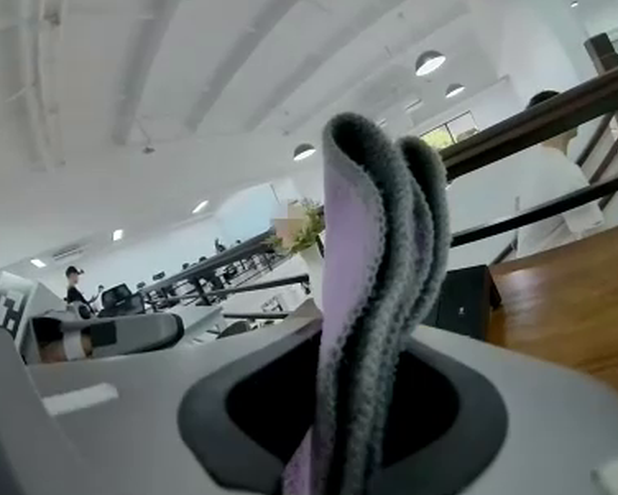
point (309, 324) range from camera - 10.0 cm
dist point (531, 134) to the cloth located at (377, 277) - 66.1 cm
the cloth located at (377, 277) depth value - 7.5 cm
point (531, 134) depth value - 40.9 cm
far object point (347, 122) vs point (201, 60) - Point (201, 60)
